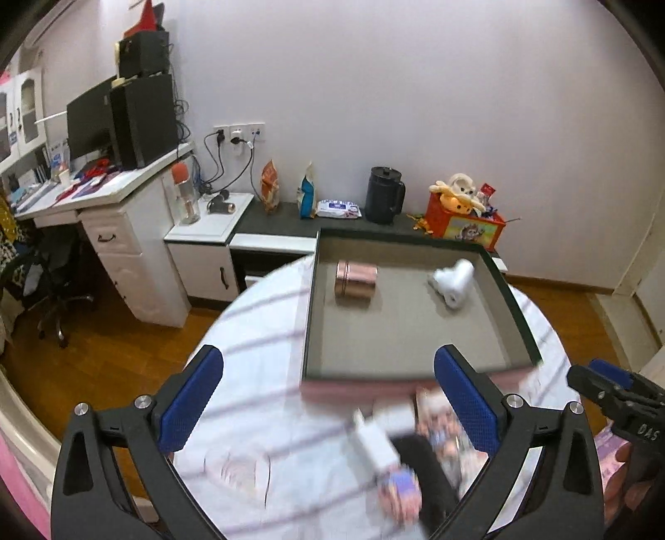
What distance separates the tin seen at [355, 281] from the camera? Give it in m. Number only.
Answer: 0.326
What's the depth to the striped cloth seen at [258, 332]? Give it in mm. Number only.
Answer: 301
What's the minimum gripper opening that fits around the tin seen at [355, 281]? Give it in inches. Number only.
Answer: 2.1
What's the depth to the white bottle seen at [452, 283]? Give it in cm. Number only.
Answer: 33.0
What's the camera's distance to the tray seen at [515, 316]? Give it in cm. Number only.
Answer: 27.7
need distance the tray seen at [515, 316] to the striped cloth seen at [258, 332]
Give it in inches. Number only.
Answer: 13.6
